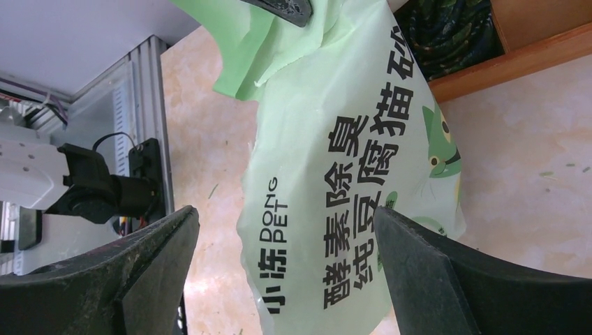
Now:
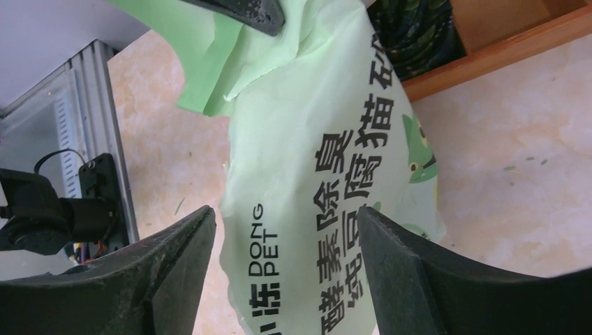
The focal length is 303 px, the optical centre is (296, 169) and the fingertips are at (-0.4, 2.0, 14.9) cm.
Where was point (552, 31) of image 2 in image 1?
out of view
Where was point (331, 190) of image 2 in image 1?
[344, 172]
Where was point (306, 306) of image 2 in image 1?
[311, 276]
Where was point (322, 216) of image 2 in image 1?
[332, 194]
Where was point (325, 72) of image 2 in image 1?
[347, 60]
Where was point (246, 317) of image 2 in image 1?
[254, 278]
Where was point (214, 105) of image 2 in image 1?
[246, 91]
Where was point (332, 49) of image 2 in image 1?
[353, 38]
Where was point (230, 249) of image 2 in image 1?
[245, 216]
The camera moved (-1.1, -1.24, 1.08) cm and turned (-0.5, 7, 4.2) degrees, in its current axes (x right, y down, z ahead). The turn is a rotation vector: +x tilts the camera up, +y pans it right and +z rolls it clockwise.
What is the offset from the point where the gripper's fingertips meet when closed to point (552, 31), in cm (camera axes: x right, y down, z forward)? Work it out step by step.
Same point in image 1: out of view, so can't triangulate
Depth ≈ 23.5 cm
Right of the camera ≈ 20.2 cm
Down from the camera ≈ -10.8 cm
Offset = (right, down, depth) − fingertips = (20.2, -10.8, 23.5) − (-0.4, 2.0, 14.9) = (20.6, -12.8, 8.6) cm
Would closing now pinch that exact spot? no
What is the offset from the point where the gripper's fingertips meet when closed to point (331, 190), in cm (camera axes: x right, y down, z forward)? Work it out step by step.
Same point in image 1: (344, 172)
Lens distortion: small
With the camera's turn undone = (344, 172) rotated by (0.5, -7, -4.2) degrees = (307, 167)
Parallax in x = 307 − 331 = -24 px
Pixels from centre = 307 − 296 = 11 px
Depth = (focal length × move right − pixels from centre × move ahead) ÷ parallax = (303 × (-1.1) − 11 × 1.08) ÷ (-24) = (-333.3 − 11.88) ÷ (-24) = -345.18 ÷ (-24) = 14.4 cm
Right of the camera = (x − centre x) × depth ÷ focal length = (331 − 296) × 14.4 ÷ 303 = 1.7 cm
Down from the camera = (y − centre y) × depth ÷ focal length = (190 − 169) × 14.4 ÷ 303 = 1.0 cm
Offset = (right, down, depth) − fingertips = (1.7, 1.0, 14.4) − (-0.4, 2.0, 14.9) = (2.1, -1.0, -0.5) cm
Would closing now pinch that exact spot? maybe
